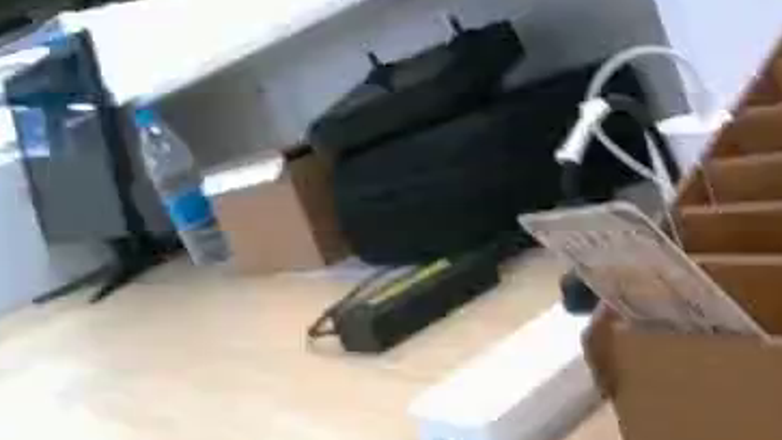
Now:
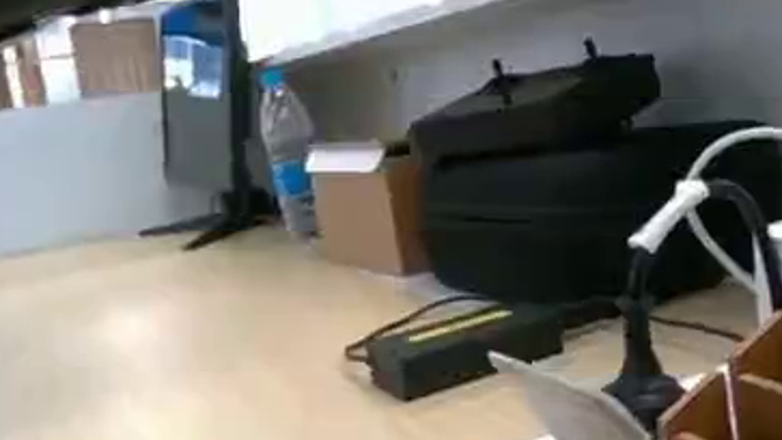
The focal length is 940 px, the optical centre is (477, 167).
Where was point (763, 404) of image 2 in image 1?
[702, 224]
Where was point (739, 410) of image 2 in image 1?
[684, 235]
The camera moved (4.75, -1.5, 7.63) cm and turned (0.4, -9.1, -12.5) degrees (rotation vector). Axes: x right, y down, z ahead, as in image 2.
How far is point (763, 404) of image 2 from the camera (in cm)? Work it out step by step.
In image 1: (702, 224)
Lens distortion: small
Corrected for the turn = (702, 224) rotated by (-0.4, 9.1, 12.5) degrees = (847, 300)
Disparity in y = 300 − 404 = -104 px
Pixels from centre = 300 − 167 = 133 px
Depth = (focal length × move down − pixels from centre × move ahead) ÷ disparity = (940 × (-1.5) − 133 × 7.63) ÷ (-104) = (-1410 − 1014.79) ÷ (-104) = -2424.79 ÷ (-104) = 23.3 cm
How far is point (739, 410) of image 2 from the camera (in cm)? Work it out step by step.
In image 1: (684, 235)
Lens distortion: small
Corrected for the turn = (684, 235) rotated by (-0.4, 9.1, 12.5) degrees = (825, 307)
Disparity in y = 307 − 410 = -103 px
Pixels from centre = 307 − 167 = 140 px
Depth = (focal length × move down − pixels from centre × move ahead) ÷ disparity = (940 × (-1.5) − 140 × 7.63) ÷ (-103) = (-1410 − 1068.2) ÷ (-103) = -2478.2 ÷ (-103) = 24.1 cm
